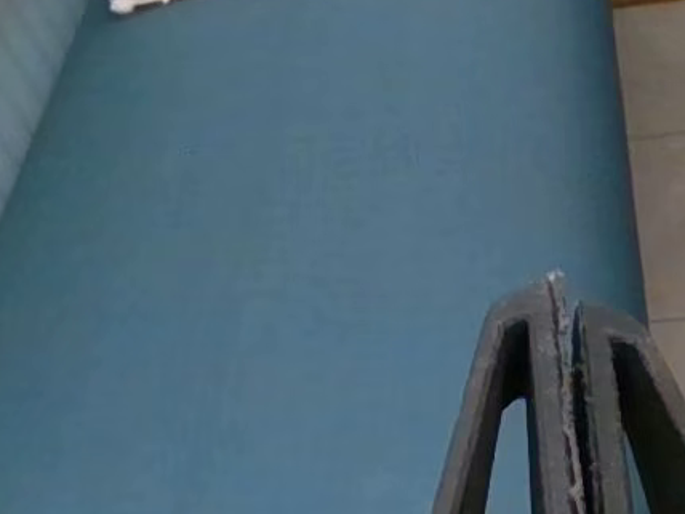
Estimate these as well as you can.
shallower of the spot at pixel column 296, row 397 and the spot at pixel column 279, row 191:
spot at pixel column 296, row 397
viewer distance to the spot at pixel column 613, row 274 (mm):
676
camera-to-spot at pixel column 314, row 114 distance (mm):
848
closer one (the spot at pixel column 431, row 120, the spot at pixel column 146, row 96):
spot at pixel column 431, row 120
